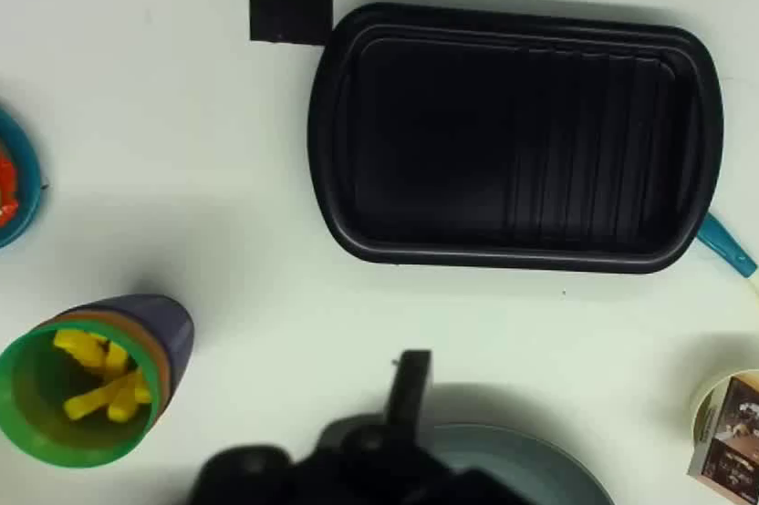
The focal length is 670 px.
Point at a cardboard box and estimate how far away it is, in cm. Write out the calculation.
Location: (735, 439)
Opposite edges: (720, 493), (752, 378)
Apparent size = sqrt((752 - 720)**2 + (493 - 378)**2) = 119 px
Actual size ~ 8.5 cm
Depth = focal length * actual size / apparent size = 670 * 8.5 / 119 = 47.9 cm
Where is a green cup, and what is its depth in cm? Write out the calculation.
Location: (37, 376)
Opposite edges: (20, 337), (132, 448)
Apparent size = sqrt((132 - 20)**2 + (448 - 337)**2) = 158 px
Actual size ~ 8.0 cm
Depth = focal length * actual size / apparent size = 670 * 8.0 / 158 = 33.9 cm
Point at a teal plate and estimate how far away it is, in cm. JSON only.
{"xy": [536, 469], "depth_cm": 48.5}
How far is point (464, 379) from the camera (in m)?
0.48
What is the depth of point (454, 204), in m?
0.44
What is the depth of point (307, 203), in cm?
44.1
